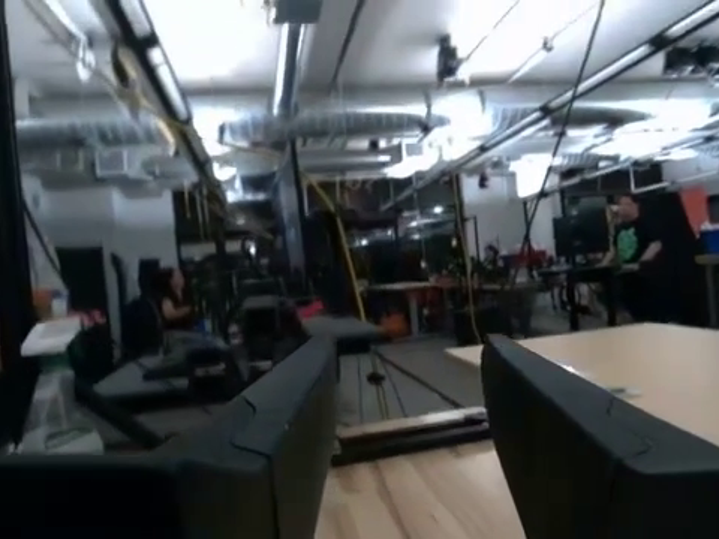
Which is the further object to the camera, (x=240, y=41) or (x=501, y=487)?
(x=240, y=41)

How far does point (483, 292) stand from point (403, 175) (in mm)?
1792

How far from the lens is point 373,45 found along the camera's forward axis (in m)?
3.817

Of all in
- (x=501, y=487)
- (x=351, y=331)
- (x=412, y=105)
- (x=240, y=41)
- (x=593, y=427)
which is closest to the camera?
(x=593, y=427)

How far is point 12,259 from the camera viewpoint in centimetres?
64.5

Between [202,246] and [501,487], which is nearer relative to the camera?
[501,487]

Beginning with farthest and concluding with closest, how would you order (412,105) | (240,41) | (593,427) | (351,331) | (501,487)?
(412,105) > (240,41) > (351,331) > (501,487) > (593,427)

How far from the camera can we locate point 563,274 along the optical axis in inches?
174.66

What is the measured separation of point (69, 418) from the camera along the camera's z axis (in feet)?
2.001

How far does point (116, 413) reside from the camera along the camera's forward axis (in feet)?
2.441

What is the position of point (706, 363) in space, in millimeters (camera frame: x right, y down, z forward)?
(758, 205, 1054)

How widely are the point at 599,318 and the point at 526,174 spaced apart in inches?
91.77

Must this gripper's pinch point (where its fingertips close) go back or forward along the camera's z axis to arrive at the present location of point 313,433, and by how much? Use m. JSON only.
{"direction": "back", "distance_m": 0.024}

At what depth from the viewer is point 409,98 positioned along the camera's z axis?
453.6 centimetres

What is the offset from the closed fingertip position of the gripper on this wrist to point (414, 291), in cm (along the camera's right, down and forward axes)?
(59.5, 22.2, 530.2)

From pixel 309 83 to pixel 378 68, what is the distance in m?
0.614

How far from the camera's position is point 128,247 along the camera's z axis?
480.2 centimetres

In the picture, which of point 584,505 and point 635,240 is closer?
point 584,505

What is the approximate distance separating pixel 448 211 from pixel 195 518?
5.923m

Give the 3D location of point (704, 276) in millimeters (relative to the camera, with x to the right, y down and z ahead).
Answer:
(2370, 46, 3316)

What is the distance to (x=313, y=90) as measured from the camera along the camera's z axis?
14.365 ft

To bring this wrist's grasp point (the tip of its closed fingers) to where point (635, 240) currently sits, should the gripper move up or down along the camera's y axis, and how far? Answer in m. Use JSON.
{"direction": "up", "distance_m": 0.250}

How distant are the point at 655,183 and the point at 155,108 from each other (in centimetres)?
533.5

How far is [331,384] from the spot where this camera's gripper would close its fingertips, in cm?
1.9

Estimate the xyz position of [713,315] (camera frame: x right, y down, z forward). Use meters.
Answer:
(2.388, 0.308, 3.253)

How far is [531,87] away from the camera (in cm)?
467.6

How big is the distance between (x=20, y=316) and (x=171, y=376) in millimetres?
649
